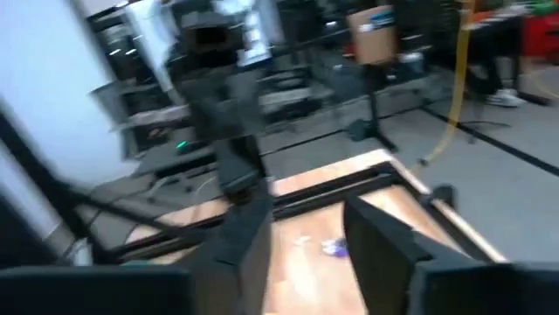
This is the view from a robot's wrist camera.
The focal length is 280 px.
<question>Give me the range from the camera to pixel x=47, y=127.</question>
<answer>281 centimeters</answer>
<question>please estimate depth for the purple trinket near x=333, y=248</question>
<answer>55 centimeters</answer>
<question>Depth reading at pixel x=526, y=147?</question>
<answer>201 centimeters</answer>
